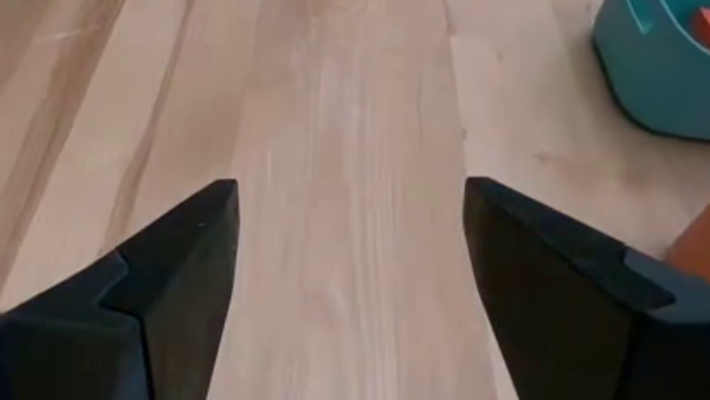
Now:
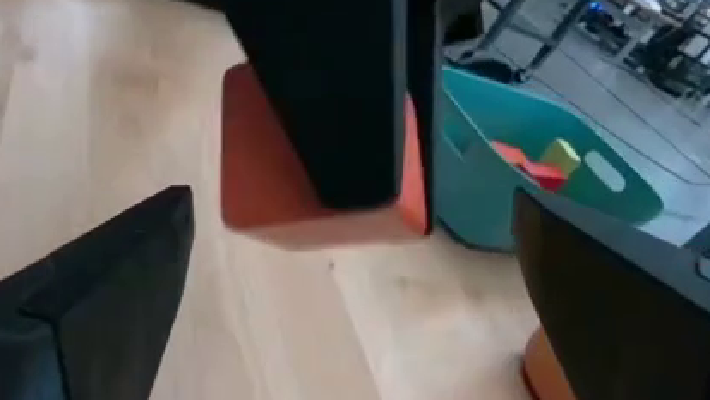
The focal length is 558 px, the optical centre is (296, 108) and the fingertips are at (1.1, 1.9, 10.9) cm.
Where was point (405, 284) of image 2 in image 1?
[544, 159]
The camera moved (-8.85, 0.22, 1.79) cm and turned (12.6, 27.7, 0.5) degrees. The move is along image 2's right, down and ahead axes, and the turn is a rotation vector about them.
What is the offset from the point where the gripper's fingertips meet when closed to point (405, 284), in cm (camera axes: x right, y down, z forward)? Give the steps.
Same point in image 1: (544, 159)
Lens distortion: small
With the camera's turn undone = (544, 159) rotated by (-12.6, -27.7, -0.5) degrees = (264, 278)
Parallax in x = 264 - 405 = -141 px
Pixels from centre = 264 - 296 = -32 px
Depth = (focal length × move right - pixels from centre × move ahead) / parallax = (558 × (-8.85) - (-32) × 1.79) / (-141) = (-4938.3 - (-57.28)) / (-141) = -4881.02 / (-141) = 34.6 cm
Right of the camera = (x - centre x) × depth / focal length = (405 - 296) × 34.6 / 558 = 6.8 cm
Down from the camera = (y - centre y) × depth / focal length = (284 - 108) × 34.6 / 558 = 10.9 cm
Offset = (right, down, depth) - fingertips = (6.8, 10.9, 34.6) - (1.1, 1.9, 10.9) = (5.7, 9.0, 23.7) cm
Between the fingers? no
